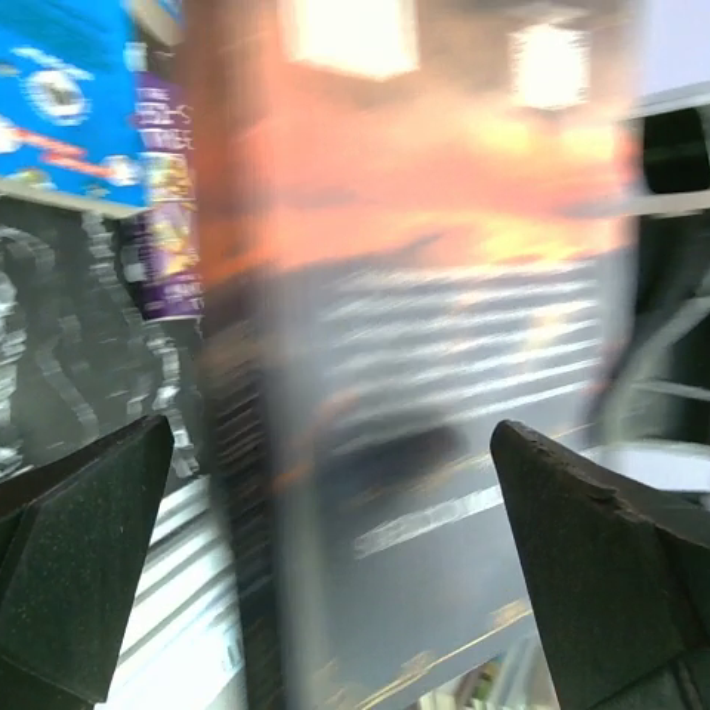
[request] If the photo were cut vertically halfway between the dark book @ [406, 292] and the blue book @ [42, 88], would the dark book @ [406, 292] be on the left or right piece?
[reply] Right.
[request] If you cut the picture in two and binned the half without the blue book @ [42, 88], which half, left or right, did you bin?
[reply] Right.
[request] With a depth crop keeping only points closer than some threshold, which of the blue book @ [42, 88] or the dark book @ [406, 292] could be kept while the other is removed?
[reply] The dark book.
